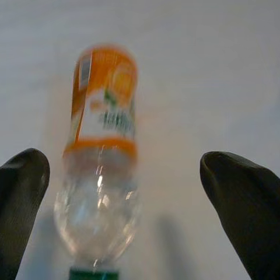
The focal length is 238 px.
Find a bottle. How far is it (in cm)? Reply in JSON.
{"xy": [102, 152], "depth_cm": 13.9}
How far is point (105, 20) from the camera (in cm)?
29.9
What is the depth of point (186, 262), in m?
0.141
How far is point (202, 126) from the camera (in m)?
0.210
